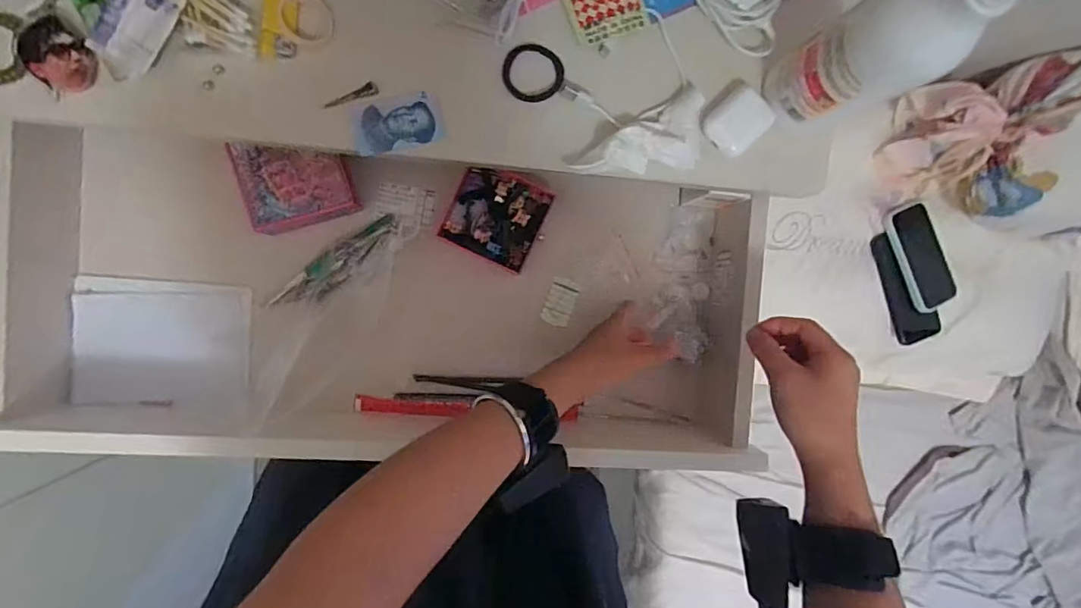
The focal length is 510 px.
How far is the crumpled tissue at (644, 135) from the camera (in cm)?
41.8
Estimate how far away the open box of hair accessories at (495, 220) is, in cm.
51.2
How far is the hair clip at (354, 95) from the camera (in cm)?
39.9
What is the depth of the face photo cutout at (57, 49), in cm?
36.8
